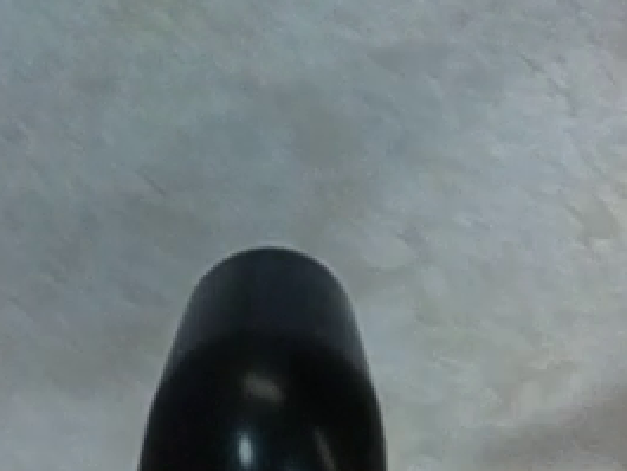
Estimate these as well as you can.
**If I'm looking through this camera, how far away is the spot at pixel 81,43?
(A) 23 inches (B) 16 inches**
A

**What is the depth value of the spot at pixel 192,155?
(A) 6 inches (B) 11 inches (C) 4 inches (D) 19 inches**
D

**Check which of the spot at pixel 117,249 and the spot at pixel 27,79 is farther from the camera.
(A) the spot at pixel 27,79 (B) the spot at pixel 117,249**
A

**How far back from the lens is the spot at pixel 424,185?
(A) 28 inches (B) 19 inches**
B

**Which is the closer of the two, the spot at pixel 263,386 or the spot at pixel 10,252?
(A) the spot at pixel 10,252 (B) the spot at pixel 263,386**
B

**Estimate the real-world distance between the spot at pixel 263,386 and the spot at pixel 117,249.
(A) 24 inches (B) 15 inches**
B

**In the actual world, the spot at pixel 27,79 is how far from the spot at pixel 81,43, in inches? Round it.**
2 inches.

